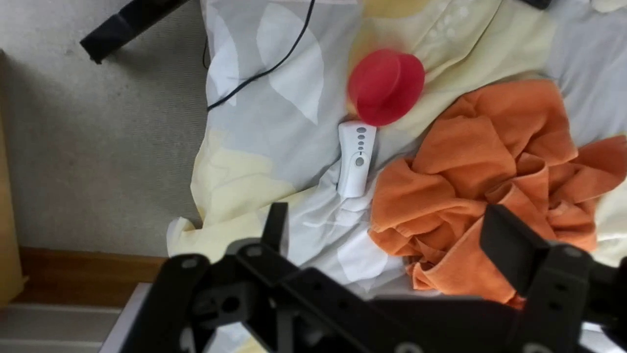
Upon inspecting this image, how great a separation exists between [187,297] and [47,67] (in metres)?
1.393

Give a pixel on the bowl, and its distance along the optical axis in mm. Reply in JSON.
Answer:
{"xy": [384, 88], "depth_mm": 581}

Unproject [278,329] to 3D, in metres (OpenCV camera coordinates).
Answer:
(-0.010, 0.041, 0.098)

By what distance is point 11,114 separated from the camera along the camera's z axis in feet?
3.850

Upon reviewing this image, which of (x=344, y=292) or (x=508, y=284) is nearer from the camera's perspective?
(x=344, y=292)

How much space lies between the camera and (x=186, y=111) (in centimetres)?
123.6

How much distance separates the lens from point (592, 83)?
0.620 m

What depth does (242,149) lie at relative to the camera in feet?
1.887

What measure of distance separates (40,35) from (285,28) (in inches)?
40.70

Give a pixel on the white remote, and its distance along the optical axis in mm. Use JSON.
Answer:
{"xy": [355, 159], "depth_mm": 585}

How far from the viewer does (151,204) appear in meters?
1.317

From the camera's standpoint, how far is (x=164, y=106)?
4.014 feet

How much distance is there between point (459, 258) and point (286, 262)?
0.545 m

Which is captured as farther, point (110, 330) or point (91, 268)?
point (91, 268)

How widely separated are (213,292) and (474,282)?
0.580 metres

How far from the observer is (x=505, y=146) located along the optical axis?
1.960 feet

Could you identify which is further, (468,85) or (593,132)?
(593,132)

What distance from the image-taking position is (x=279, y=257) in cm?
11.2

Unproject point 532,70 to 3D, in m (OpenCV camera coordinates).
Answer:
(0.363, -0.180, 0.602)
